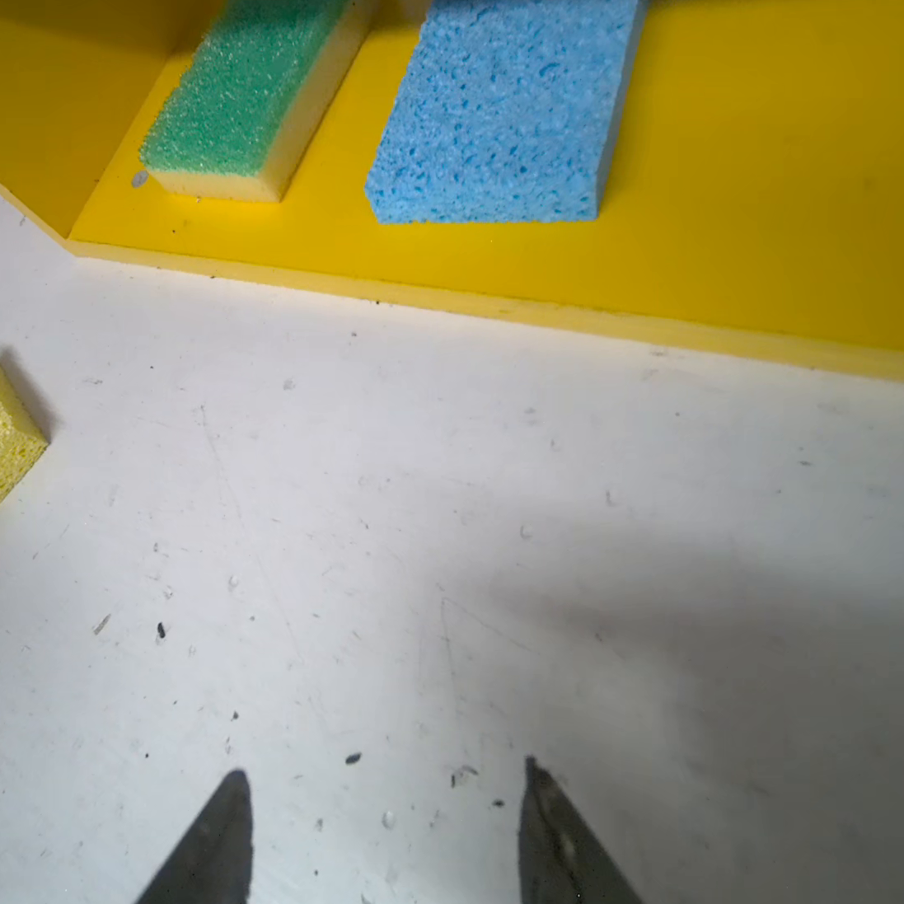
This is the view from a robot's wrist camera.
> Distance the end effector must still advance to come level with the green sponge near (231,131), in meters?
0.192 meters
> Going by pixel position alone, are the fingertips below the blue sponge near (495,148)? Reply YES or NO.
YES
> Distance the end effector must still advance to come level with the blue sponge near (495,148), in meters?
0.134 meters
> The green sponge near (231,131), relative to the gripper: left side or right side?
left
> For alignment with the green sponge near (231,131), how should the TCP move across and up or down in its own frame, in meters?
left: 0.058 meters / up: 0.103 meters
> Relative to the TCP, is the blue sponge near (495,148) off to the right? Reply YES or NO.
YES
